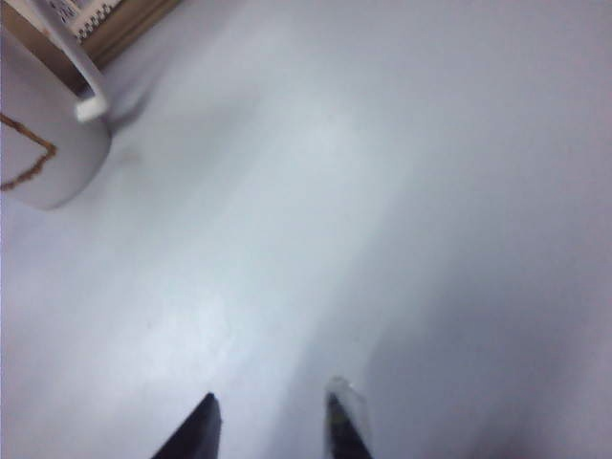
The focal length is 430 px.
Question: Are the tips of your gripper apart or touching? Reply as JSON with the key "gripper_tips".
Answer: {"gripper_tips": "apart"}

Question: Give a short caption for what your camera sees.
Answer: Pale, mostly bare surface with a rounded white object in the corner

Question: what is distance of the surface at (388, 47) to the camera
(in millimeters) Digits only.
Answer: 208

Question: Would you say the white ceramic cup at (44, 144) is behind the surface at (264, 200), depth-wise, from the camera's view? True or false?
Answer: true

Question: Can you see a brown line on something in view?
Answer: Yes, on the rounded white object

